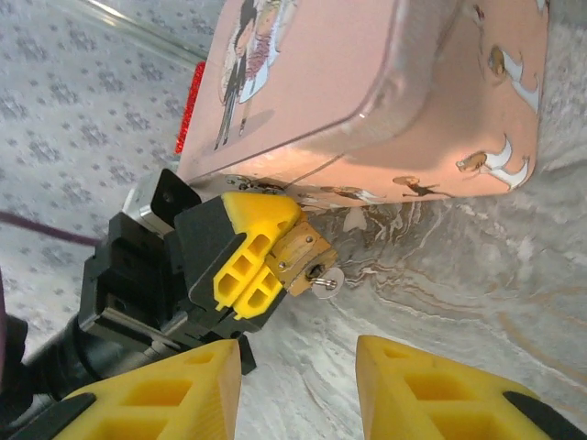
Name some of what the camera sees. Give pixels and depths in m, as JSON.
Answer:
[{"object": "marbled counter", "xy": [459, 275], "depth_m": 0.160}, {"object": "pink tin", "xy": [367, 82], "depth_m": 0.107}, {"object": "key", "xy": [323, 280], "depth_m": 0.160}]

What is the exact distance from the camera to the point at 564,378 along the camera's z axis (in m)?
0.119

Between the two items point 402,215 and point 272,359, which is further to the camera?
point 272,359

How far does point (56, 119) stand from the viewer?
644 mm

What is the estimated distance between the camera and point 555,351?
0.404 ft

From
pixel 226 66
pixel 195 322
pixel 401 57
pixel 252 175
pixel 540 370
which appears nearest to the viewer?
pixel 401 57

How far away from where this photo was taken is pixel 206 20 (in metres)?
0.694

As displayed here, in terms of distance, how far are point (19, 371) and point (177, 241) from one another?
98 millimetres

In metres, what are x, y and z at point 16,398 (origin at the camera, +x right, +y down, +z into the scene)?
(-0.138, 0.088, 0.176)

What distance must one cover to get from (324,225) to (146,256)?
121 mm

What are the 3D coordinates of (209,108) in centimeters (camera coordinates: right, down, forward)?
(-6.3, -8.3, 26.6)

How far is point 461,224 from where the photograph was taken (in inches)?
6.51

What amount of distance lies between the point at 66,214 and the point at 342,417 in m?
0.629

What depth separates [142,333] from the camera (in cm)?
16.4

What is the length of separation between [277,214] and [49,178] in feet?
2.040

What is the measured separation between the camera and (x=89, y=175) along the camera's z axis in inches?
26.09

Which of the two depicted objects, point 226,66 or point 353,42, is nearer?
point 353,42

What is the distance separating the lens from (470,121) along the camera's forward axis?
119 millimetres
